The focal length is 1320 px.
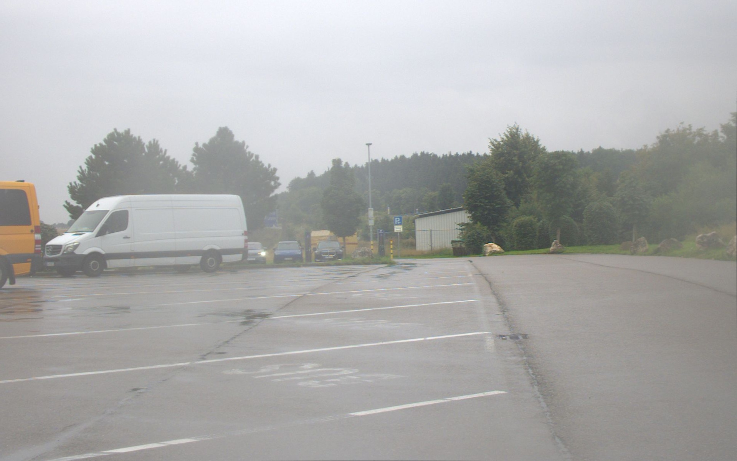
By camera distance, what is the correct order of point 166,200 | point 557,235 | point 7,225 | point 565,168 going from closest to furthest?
point 7,225 → point 166,200 → point 565,168 → point 557,235

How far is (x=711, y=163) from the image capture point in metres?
75.5

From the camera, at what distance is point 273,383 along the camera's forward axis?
1099 cm

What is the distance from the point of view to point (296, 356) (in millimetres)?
13202

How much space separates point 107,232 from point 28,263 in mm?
13304

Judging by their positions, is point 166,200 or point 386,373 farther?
point 166,200

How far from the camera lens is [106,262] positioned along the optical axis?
1607 inches

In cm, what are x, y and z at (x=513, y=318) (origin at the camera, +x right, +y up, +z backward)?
(195, -121, -1739)

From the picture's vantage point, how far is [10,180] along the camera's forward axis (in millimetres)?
27450

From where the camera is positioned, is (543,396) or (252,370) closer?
(543,396)

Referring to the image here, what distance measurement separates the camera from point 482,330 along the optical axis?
15.7 m

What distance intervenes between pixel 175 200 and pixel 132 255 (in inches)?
95.4

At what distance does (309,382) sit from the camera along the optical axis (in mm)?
11086

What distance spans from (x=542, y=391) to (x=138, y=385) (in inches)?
133

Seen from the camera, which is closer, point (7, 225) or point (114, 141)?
point (7, 225)

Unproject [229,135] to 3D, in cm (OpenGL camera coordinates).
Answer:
(-540, 357, -5201)

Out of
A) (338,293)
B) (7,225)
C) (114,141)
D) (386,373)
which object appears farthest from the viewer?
(114,141)

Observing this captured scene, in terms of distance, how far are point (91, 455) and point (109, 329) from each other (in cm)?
854

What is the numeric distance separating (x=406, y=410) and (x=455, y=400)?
2.11 feet

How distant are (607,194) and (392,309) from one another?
5833 centimetres

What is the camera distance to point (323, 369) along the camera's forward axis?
1213 centimetres

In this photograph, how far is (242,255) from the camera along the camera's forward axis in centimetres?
4400

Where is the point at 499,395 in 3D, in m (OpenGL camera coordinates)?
(1.01, -1.28, -9.99)
